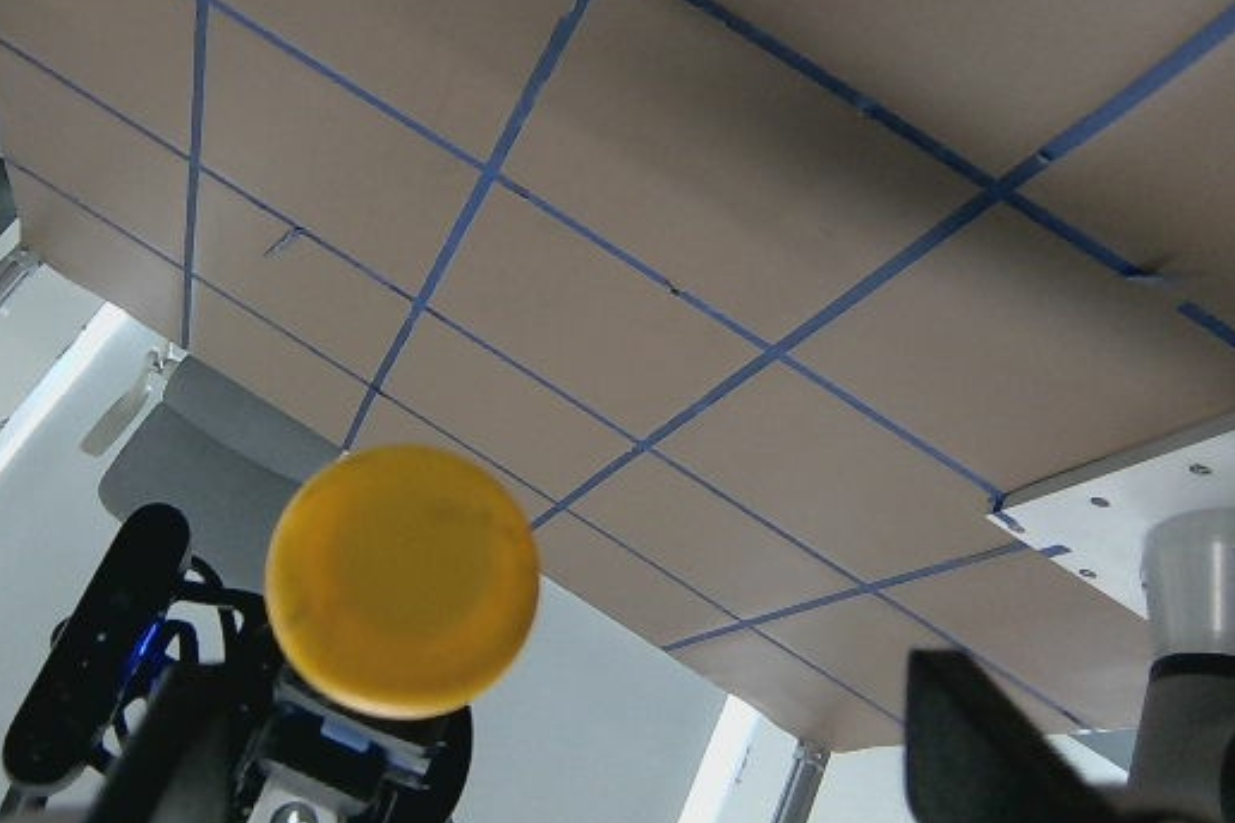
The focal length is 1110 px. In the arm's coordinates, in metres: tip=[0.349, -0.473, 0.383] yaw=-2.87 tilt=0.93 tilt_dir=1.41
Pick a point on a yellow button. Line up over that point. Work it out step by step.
Yellow button: pixel (403, 561)
Spot straight below the gripper: above the image
Error right in the image ≈ -0.026 m
Error up in the image ≈ 0.010 m, ignoring height (the point only appears below the landing spot because of the viewpoint)
Image right, in the arm's axes = (cos(yaw), sin(yaw)) = (cos(-2.87), sin(-2.87)) = (-0.963, -0.268)
Image up, in the arm's axes = (-sin(yaw), cos(yaw)) = (0.268, -0.963)
Move = error right × image right + error up × image up = -0.026 × (-0.963, -0.268) + 0.010 × (0.268, -0.963) = (0.028, -0.003) m
Goal = tip + move = (0.349, -0.473) + (0.028, -0.003) = (0.377, -0.476) m
Distance to move = √(0.028² + (-0.003)²) = 0.028 m
Already lined up (within 0.02 m)? 0.028 ≥ 0.02, so no
